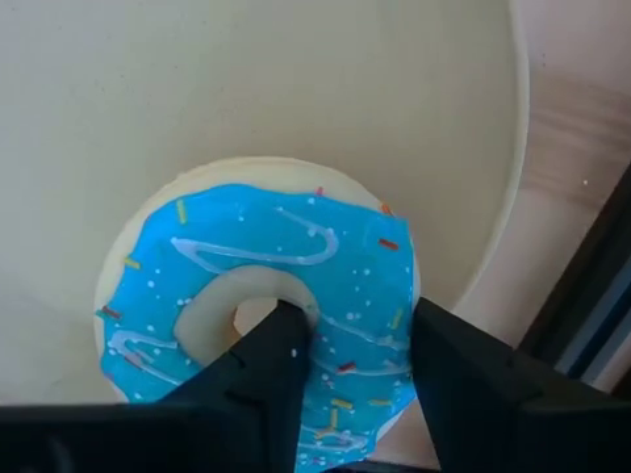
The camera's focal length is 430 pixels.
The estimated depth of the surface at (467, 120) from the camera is 12cm.
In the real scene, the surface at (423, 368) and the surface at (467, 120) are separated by 7cm, point to point.
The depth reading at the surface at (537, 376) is 6cm.
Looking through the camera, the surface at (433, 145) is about 12cm away.
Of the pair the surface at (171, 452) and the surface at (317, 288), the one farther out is the surface at (317, 288).
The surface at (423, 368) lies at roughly 9cm from the camera.
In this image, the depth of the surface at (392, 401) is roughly 10cm.
